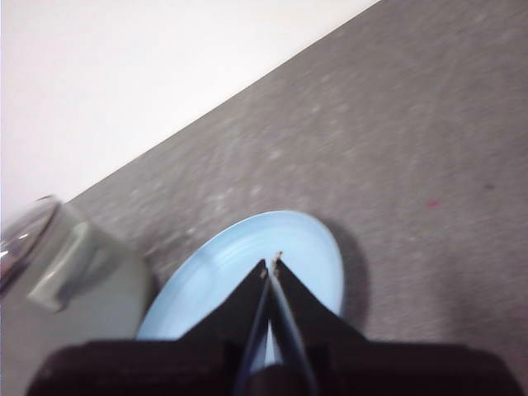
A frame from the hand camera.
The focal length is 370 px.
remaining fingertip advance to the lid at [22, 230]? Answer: 0.261 m.
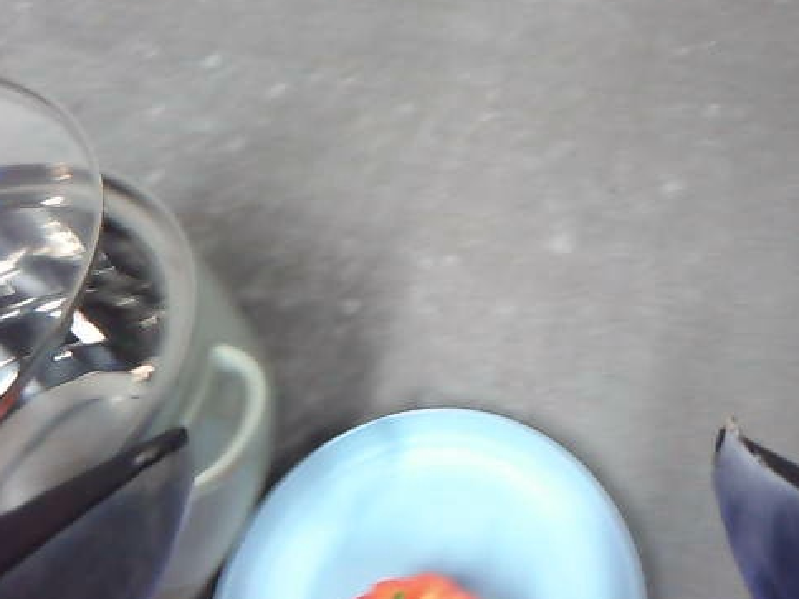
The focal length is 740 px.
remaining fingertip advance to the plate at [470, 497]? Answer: 0.217 m.
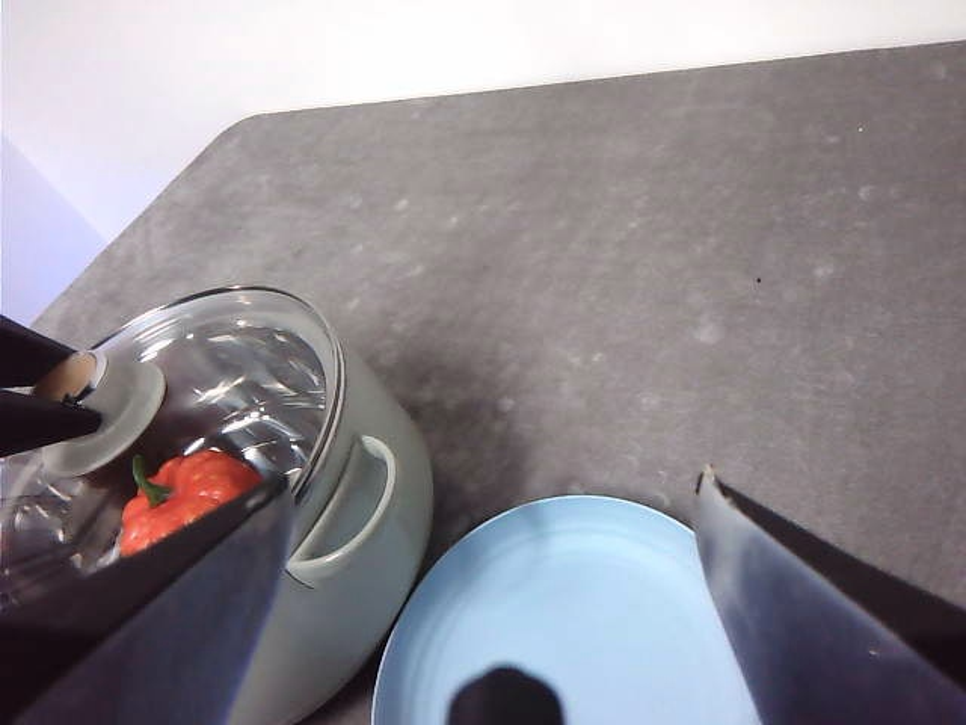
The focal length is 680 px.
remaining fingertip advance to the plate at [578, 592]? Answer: 0.188 m.
